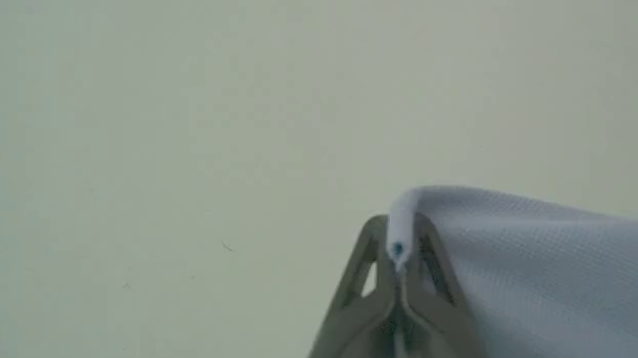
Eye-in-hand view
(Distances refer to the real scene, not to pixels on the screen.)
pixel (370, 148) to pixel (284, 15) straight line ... 11.1 centimeters
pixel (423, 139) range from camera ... 35.1 centimeters
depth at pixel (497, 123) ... 34.8 centimeters
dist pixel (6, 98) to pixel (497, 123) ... 35.4 centimeters
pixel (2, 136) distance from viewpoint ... 39.7 centimeters
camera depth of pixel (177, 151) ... 38.0 centimeters
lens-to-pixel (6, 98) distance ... 40.2 centimeters
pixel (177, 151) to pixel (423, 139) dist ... 17.3 centimeters
